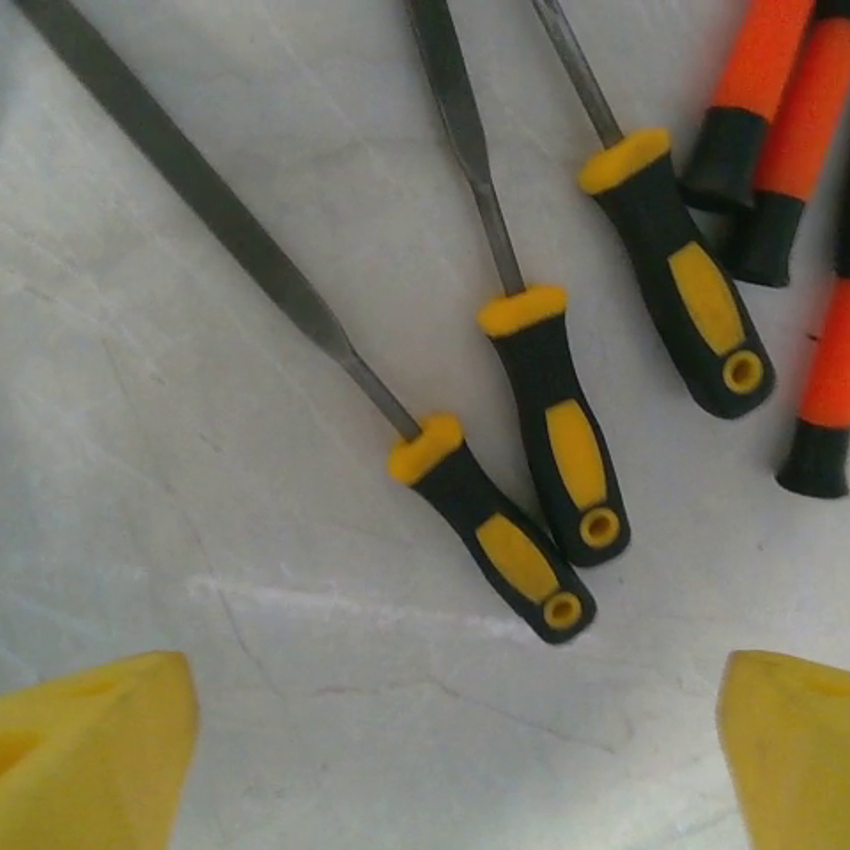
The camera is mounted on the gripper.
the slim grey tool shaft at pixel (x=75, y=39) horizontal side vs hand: left
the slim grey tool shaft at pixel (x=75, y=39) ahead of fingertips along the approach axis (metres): 0.056
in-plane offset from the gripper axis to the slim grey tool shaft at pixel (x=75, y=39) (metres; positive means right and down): [-0.060, -0.080]
